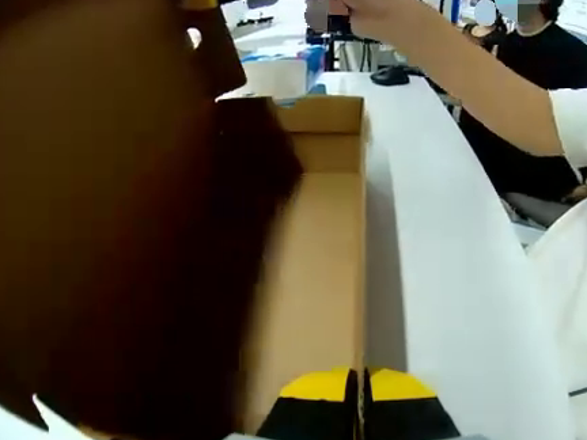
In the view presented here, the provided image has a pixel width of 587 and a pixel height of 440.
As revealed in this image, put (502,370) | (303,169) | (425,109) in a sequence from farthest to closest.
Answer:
(425,109)
(303,169)
(502,370)

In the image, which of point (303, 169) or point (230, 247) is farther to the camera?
point (303, 169)

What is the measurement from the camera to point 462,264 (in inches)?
8.26

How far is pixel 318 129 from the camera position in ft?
0.923

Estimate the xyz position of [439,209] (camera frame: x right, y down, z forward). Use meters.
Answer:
(0.147, -0.012, 0.263)

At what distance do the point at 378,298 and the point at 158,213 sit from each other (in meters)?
0.174

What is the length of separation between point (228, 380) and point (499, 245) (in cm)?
25.6

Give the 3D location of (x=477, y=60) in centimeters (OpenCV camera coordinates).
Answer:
(16.5, -16.1, 20.1)

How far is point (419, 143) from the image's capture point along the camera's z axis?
0.372 metres

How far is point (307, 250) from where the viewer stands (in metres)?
0.231

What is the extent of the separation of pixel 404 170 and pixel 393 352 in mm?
227

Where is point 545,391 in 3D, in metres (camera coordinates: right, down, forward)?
(0.169, 0.119, 0.111)

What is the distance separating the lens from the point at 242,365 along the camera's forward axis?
16.6 cm

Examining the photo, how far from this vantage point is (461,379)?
0.140 meters

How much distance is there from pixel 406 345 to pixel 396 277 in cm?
5.9

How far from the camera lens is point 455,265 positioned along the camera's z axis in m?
0.210

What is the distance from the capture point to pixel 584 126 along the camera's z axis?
168 mm

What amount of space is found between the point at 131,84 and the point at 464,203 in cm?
32.0

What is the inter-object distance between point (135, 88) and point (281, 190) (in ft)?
0.583

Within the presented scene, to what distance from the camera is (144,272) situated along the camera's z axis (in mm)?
172

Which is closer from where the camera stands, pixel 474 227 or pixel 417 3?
pixel 417 3

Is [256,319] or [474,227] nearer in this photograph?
[256,319]

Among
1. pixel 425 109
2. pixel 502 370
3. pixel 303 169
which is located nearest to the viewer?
pixel 502 370
